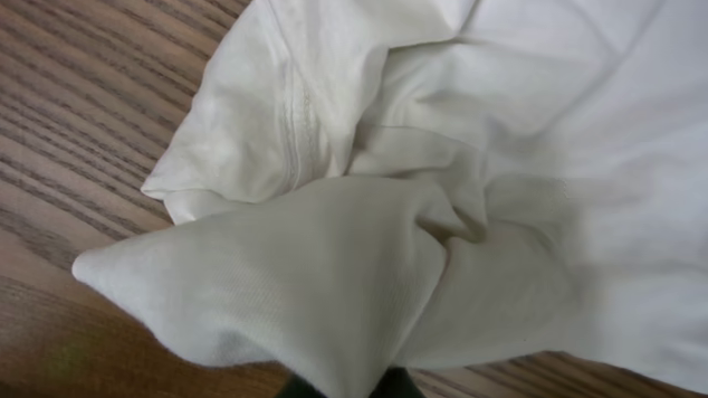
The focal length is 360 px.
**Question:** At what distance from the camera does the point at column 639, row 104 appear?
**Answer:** 14.9 cm

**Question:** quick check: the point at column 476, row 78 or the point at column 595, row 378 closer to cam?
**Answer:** the point at column 476, row 78

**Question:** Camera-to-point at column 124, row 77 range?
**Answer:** 13.4 cm

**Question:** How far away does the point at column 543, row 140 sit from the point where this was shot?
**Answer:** 15.0 cm

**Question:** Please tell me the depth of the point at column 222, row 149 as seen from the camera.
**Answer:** 12.4 cm

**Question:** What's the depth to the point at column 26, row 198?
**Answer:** 14.7 cm

